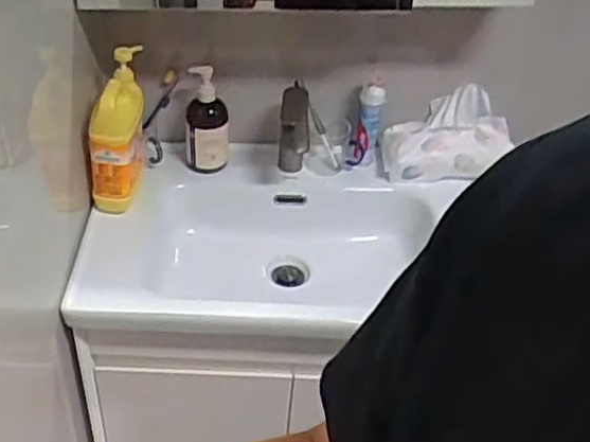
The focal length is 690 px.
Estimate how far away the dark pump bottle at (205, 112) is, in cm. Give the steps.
Opposite edges: (207, 65), (207, 172)
True size ≈ 18.7 cm
Size in pixels = 172 - 65 = 107 px
Depth = focal length · true size / size in pixels = 690 · 18.7 / 107 = 120.6 cm
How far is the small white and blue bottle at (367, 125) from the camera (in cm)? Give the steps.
Opposite edges: (375, 82), (356, 167)
True size ≈ 15.2 cm
Size in pixels = √((375 - 356)² + (167 - 82)²) = 87 px
Depth = focal length · true size / size in pixels = 690 · 15.2 / 87 = 120.6 cm
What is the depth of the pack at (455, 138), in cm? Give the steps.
Opposite edges: (390, 182), (496, 115)
True size ≈ 22.0 cm
Size in pixels = √((496 - 390)² + (182 - 115)²) = 125 px
Depth = focal length · true size / size in pixels = 690 · 22.0 / 125 = 121.4 cm
